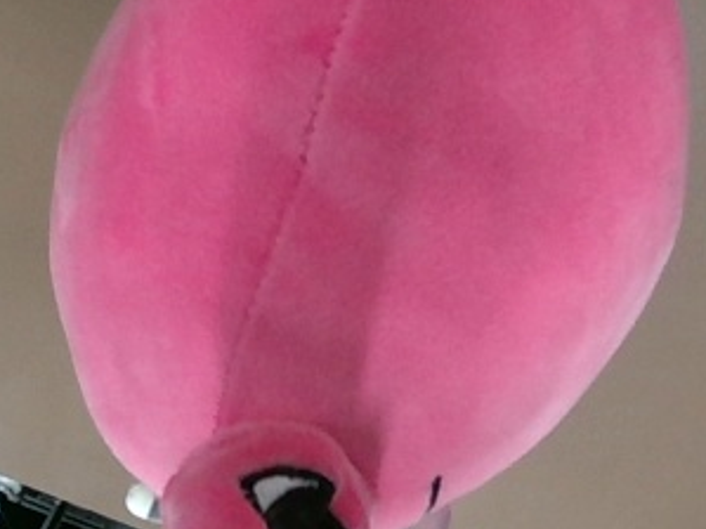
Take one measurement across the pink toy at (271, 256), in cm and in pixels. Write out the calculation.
Actual size ~ 11.1 cm
Opposite edges: (74, 107), (526, 448)
Apparent size = sqrt((526 - 74)**2 + (448 - 107)**2) = 566 px
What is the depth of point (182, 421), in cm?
15.5
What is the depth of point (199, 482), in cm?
13.7
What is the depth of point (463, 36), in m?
0.166
